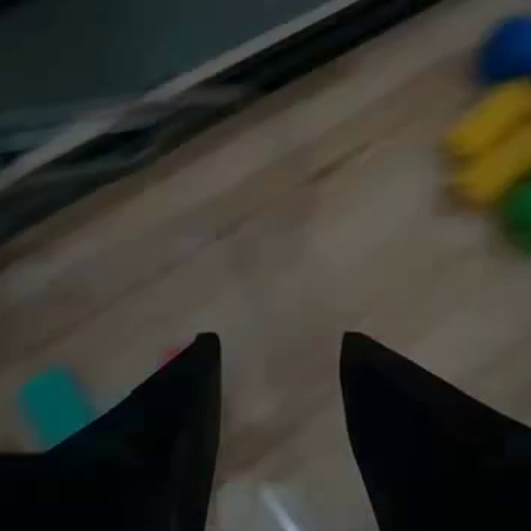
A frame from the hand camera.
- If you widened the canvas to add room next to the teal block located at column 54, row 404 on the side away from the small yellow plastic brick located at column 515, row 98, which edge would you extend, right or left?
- Left.
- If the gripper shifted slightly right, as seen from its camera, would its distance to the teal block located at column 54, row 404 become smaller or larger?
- Larger.
